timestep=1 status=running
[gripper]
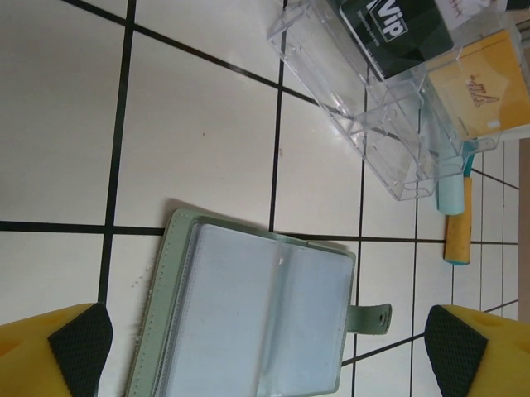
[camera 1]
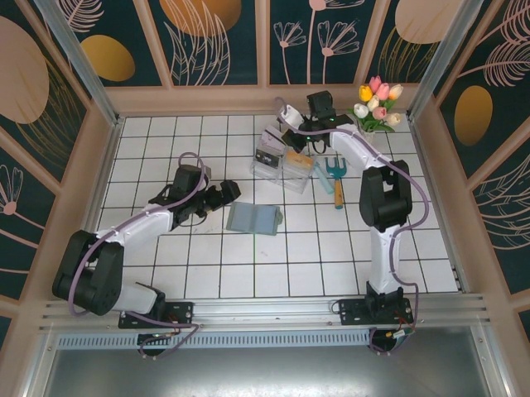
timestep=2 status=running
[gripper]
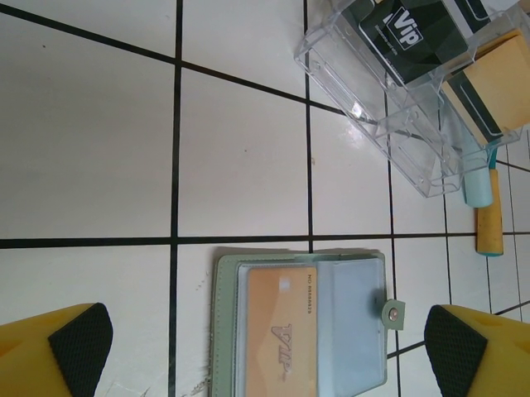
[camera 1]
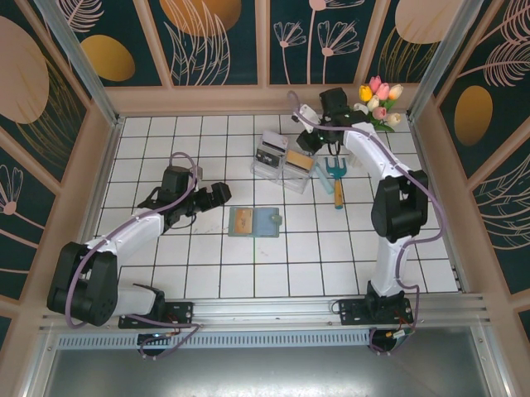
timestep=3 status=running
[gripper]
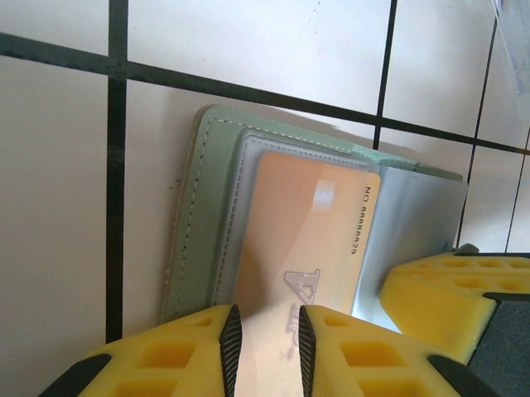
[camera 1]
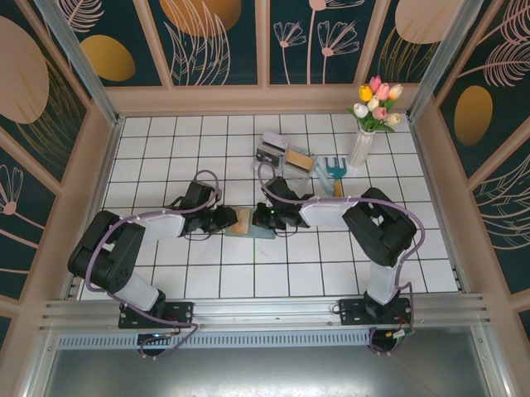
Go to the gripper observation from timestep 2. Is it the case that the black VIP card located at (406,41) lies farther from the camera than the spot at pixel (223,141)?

Yes.

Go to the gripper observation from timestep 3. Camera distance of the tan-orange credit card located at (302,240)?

The depth is 10.4 cm.

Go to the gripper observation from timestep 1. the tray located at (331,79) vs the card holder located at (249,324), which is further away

The tray is more distant.

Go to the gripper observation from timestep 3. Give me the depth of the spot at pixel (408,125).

The camera is 14.6 cm from the spot at pixel (408,125).

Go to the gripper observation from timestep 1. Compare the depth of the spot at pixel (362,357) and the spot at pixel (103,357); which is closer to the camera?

The spot at pixel (103,357) is the nearer one.

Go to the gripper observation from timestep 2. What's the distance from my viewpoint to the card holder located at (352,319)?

Depth: 23.6 cm.

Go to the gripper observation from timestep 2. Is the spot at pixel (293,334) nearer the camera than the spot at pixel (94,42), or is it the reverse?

The spot at pixel (94,42).

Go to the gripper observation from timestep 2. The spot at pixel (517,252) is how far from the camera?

I'd estimate 46.2 cm.

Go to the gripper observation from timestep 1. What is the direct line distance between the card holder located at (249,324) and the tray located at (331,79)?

Roughly 18.8 cm in a straight line.

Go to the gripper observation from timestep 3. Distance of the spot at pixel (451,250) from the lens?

About 17.8 cm.

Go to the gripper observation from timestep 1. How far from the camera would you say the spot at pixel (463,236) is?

About 36.6 cm.

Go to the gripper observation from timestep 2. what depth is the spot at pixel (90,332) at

Its depth is about 8.4 cm.

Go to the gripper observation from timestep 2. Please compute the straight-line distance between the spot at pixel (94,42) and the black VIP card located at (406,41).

Approximately 20.8 cm.

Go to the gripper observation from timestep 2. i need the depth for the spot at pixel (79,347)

7.9 cm or so.

